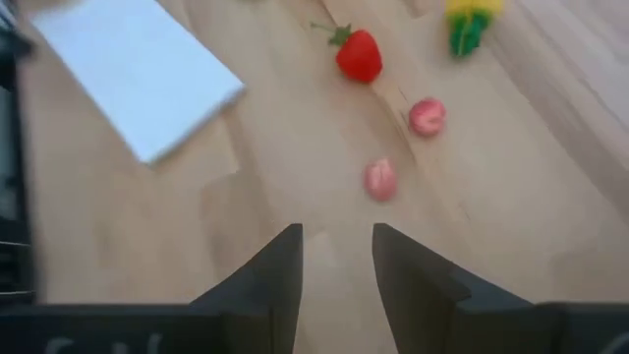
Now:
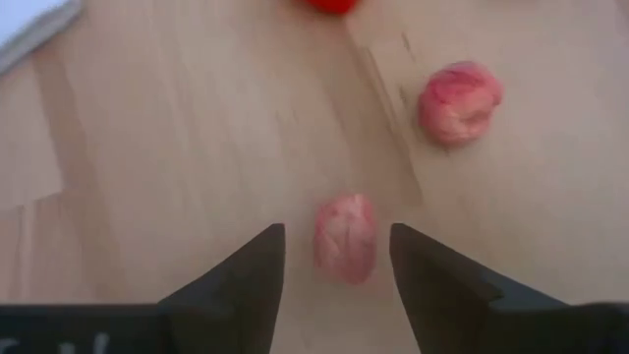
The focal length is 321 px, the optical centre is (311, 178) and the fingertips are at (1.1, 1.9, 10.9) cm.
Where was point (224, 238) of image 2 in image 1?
[324, 191]
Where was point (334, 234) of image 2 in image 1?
[375, 174]
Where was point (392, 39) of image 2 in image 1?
[394, 91]
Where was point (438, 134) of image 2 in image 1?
[419, 128]
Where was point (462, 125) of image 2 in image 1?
[429, 123]
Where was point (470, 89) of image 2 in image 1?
[430, 108]
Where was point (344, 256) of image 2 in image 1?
[380, 183]
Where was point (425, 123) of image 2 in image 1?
[412, 124]
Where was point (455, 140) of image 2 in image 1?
[427, 131]
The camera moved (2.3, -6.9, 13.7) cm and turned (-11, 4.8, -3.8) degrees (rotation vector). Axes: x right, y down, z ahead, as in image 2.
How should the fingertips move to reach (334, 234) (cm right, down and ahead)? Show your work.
Match in image 1: (375, 174)
Lens distortion: small
Corrected for the turn = (375, 174) rotated by (11, -4.8, 3.8) degrees = (351, 115)
Shift in y = 115 - 234 = -119 px
Pixels from centre = 115 - 178 = -63 px
Depth = (focal length * move down - pixels from centre * move ahead) / shift = (321 * (-6.9) - (-63) * 13.7) / (-119) = (-2214.9 - (-863.1)) / (-119) = -1351.8 / (-119) = 11.4 cm
Right of the camera = (x - centre x) * depth / focal length = (334 - 311) * 11.4 / 321 = 0.8 cm
Down from the camera = (y - centre y) * depth / focal length = (234 - 178) * 11.4 / 321 = 2.0 cm
Offset = (right, down, depth) - fingertips = (0.8, 2.0, 11.4) - (1.1, 1.9, 10.9) = (-0.3, 0.1, 0.5) cm
Between the fingers? yes
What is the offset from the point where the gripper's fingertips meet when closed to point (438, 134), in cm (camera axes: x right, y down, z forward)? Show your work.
Match in image 1: (419, 128)
Lens distortion: small
Corrected for the turn = (419, 128) rotated by (11, -4.8, 3.8) degrees = (399, 71)
Shift in y = 71 - 134 = -63 px
Pixels from centre = 71 - 178 = -107 px
Depth = (focal length * move down - pixels from centre * move ahead) / shift = (321 * (-6.9) - (-107) * 13.7) / (-63) = (-2214.9 - (-1465.9)) / (-63) = -749 / (-63) = 11.9 cm
Right of the camera = (x - centre x) * depth / focal length = (438 - 311) * 11.9 / 321 = 4.7 cm
Down from the camera = (y - centre y) * depth / focal length = (134 - 178) * 11.9 / 321 = -1.6 cm
Offset = (right, down, depth) - fingertips = (4.7, -1.6, 11.9) - (1.1, 1.9, 10.9) = (3.6, -3.5, 1.0) cm
Between the fingers? no
